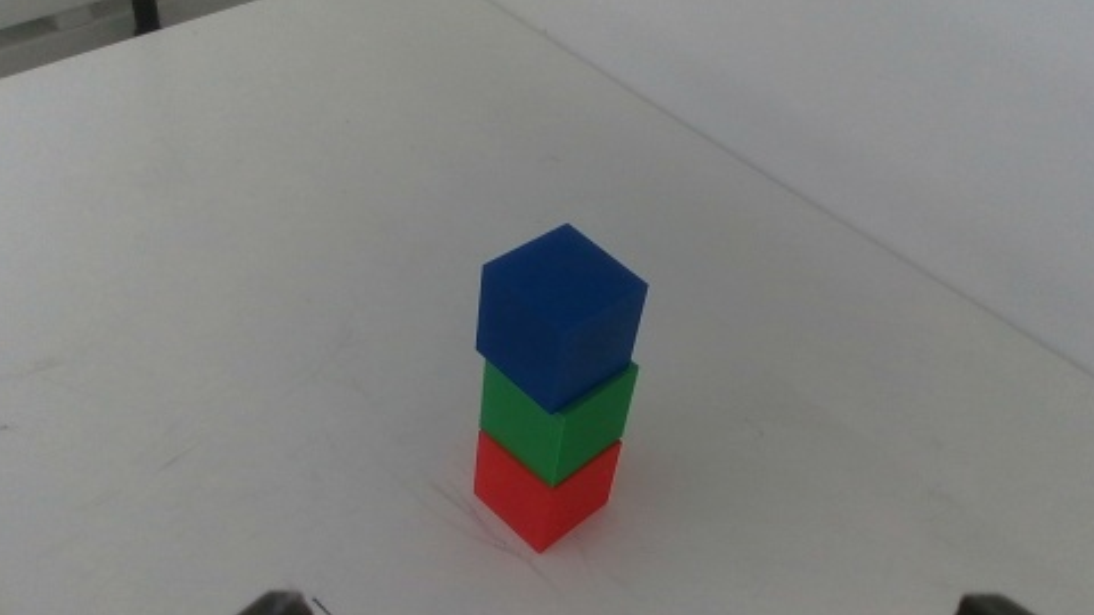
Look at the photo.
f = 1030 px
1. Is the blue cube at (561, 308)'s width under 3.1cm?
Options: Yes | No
No
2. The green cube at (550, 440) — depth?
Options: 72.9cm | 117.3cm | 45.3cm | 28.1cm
45.3cm
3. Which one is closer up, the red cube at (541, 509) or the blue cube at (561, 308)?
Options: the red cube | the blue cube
the blue cube
